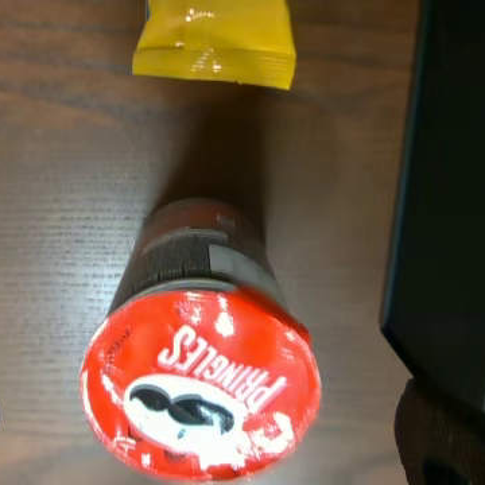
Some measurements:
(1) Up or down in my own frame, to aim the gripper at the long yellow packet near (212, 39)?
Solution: Up.
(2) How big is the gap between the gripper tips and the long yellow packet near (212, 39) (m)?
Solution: 0.136 m.
